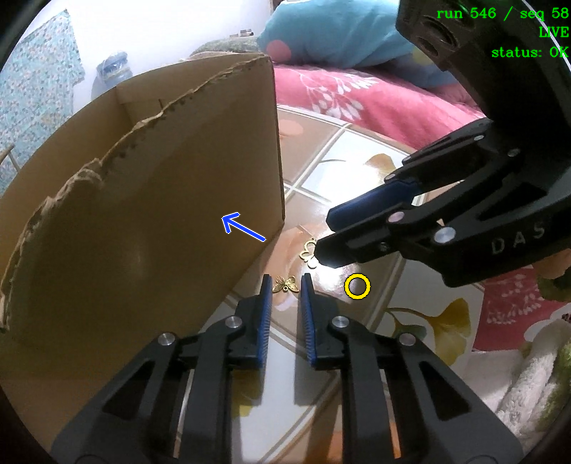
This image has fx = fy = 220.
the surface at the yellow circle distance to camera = 12.8 cm.
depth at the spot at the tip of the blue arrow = 9.6 cm.
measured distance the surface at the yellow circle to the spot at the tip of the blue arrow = 8.8 cm.
